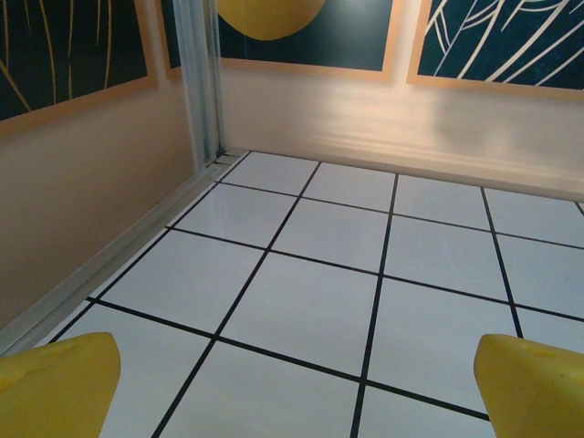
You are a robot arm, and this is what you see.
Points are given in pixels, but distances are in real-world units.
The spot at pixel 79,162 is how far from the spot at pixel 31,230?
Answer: 7.5cm
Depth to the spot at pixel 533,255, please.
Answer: 32.2cm
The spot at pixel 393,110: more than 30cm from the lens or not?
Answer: Yes
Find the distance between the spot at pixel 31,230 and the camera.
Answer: 28.9cm
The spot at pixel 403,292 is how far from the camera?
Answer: 28.1cm
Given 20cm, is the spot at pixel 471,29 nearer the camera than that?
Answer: No
